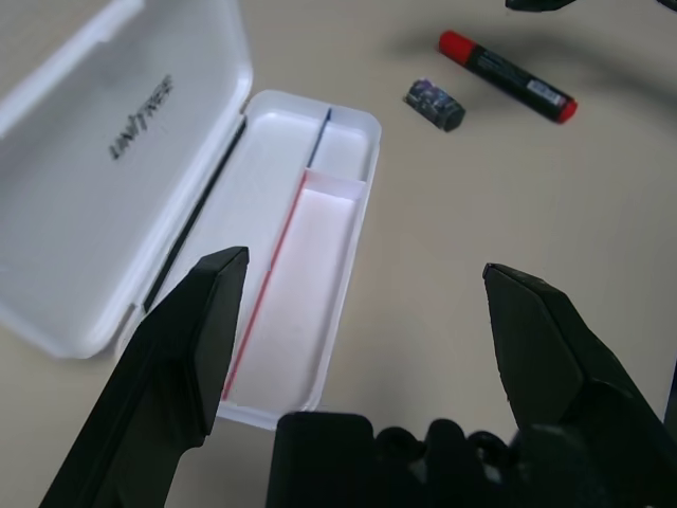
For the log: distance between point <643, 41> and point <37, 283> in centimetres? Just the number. 48.0
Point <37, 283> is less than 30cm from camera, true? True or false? true
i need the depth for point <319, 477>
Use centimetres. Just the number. 5.5
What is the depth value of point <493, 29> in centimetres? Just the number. 36.5
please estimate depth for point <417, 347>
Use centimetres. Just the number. 19.5
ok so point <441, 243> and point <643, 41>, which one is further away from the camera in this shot point <643, 41>
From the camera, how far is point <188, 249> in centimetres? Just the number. 21.1
